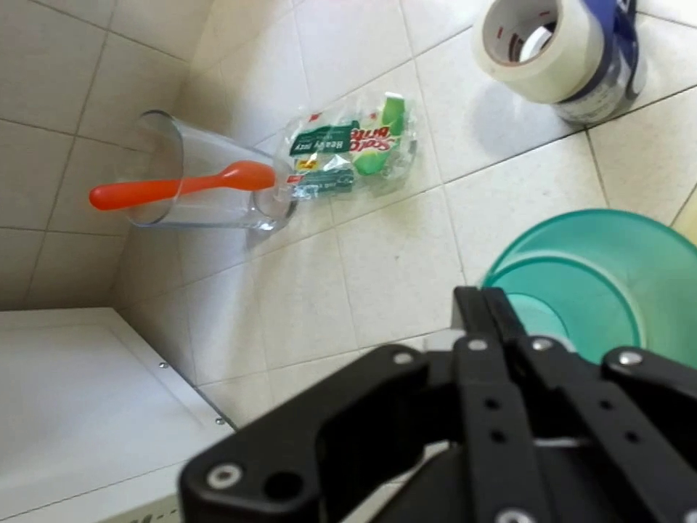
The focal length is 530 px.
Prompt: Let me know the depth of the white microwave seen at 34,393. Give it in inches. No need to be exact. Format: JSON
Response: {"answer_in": 18}

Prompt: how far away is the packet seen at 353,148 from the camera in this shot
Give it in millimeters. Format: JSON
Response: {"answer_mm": 432}

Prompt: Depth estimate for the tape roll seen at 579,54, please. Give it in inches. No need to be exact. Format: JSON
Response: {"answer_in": 11}

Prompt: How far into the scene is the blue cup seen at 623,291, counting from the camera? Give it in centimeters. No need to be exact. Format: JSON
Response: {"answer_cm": 19}

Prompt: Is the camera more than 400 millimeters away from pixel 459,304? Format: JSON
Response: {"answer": false}

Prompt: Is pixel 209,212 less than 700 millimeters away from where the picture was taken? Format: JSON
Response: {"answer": true}

